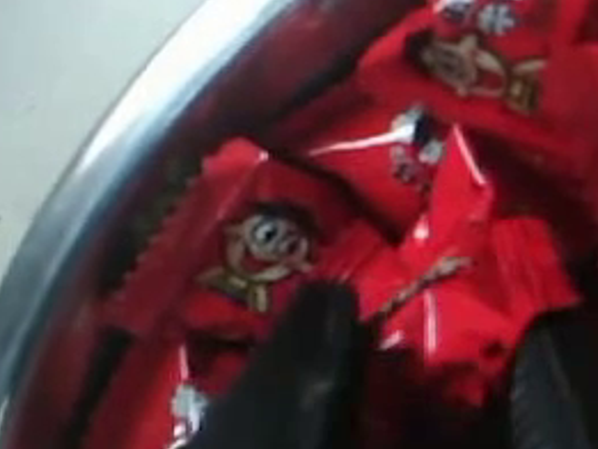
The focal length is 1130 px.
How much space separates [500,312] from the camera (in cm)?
10.0

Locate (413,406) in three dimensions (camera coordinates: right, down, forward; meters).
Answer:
(0.010, 0.016, 0.104)

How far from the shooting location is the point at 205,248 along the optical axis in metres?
0.146

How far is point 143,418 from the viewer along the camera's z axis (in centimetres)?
15.7

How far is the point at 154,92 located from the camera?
14.0 centimetres

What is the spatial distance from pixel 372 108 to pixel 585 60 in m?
0.036

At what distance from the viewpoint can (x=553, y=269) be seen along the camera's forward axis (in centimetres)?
10.6

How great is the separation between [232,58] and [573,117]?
0.042 m

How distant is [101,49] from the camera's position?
18.3cm

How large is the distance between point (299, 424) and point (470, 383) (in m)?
0.017

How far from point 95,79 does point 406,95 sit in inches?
2.55

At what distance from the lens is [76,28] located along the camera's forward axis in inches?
7.27

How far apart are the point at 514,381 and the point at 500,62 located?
3.7cm

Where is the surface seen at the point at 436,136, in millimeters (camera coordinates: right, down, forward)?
(17, -11, 143)

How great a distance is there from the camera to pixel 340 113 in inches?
5.82

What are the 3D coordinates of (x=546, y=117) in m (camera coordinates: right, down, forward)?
(0.028, -0.012, 0.126)

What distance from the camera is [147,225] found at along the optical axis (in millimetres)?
145
